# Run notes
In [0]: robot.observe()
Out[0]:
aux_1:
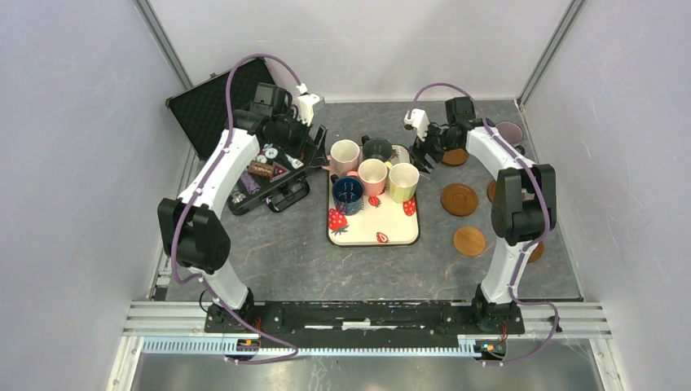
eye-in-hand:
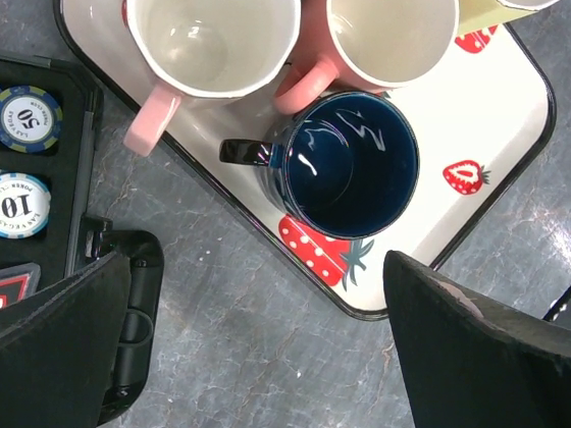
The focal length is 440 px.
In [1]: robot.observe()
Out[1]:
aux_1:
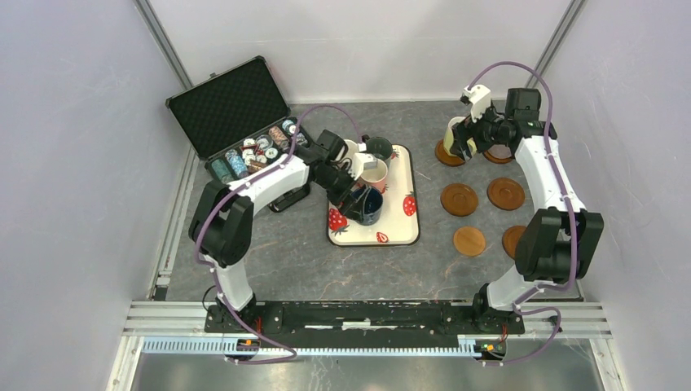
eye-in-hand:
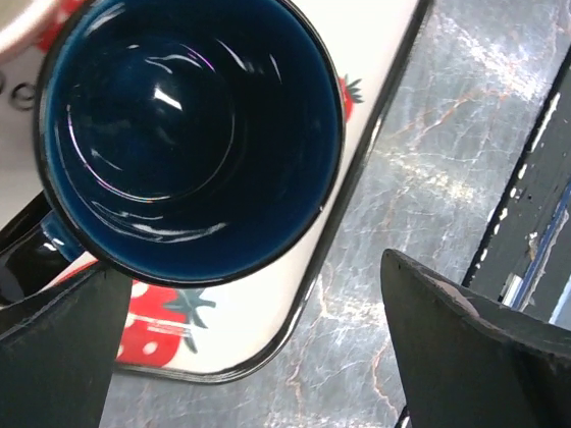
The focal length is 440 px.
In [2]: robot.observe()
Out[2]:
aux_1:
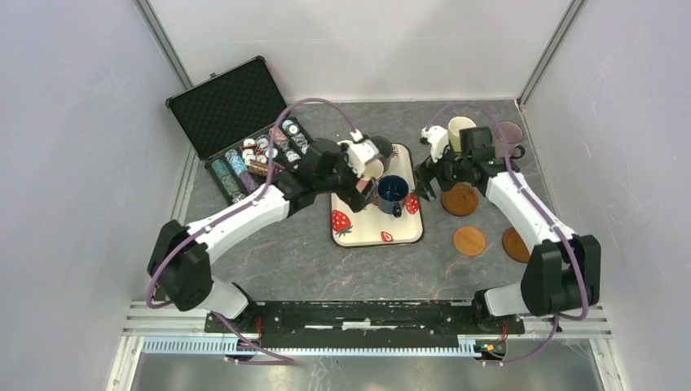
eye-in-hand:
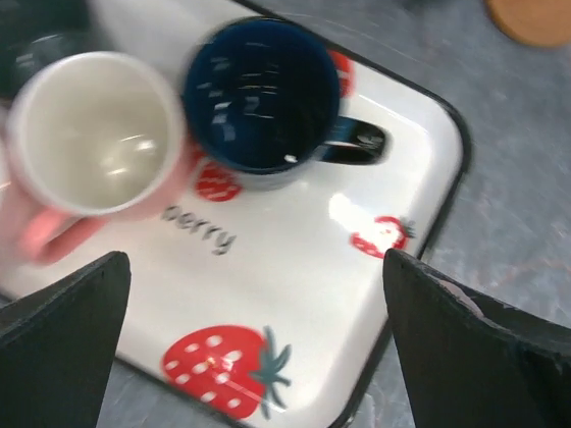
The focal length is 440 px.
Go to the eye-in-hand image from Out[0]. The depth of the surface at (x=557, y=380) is 65 millimetres.
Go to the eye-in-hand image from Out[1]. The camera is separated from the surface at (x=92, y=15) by 94 millimetres.
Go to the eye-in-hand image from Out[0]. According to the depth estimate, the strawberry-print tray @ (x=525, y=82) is 395 millimetres from the camera.
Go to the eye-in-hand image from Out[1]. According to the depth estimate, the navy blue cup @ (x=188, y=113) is 159 millimetres from the camera.
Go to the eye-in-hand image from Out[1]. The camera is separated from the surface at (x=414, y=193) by 285 millimetres.
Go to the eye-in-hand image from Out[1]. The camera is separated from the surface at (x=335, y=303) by 278 millimetres.
